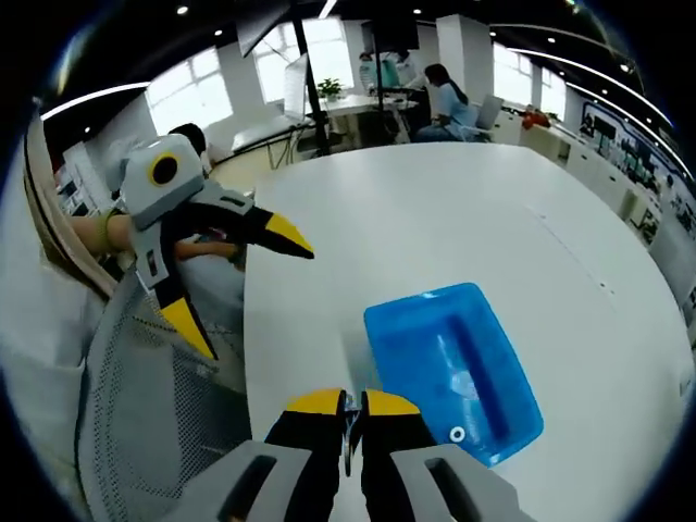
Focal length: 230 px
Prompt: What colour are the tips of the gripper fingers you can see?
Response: The fingertips are yellow.

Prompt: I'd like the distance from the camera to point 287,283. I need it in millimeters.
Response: 307 millimeters

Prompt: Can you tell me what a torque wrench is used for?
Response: A torque wrench is used to tighten a bolt or nut to a specific torque.

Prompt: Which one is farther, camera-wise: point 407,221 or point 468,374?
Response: point 407,221

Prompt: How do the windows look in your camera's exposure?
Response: Very bright and overexposed.

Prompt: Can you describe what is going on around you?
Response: A white table in an open-plan office or lab holds a shallow tray, with a gripper's jaws reaching in from the bottom of the view. Another gripper is held out on the left beside a mesh-backed chair. In the background, people are gathered near desks and monitors by bright windows.

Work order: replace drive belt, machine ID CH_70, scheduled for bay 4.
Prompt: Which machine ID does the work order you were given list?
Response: The work order lists machine ID CH_70.

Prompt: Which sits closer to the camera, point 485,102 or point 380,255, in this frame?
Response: point 380,255

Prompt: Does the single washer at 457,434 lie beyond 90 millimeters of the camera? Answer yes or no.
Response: yes

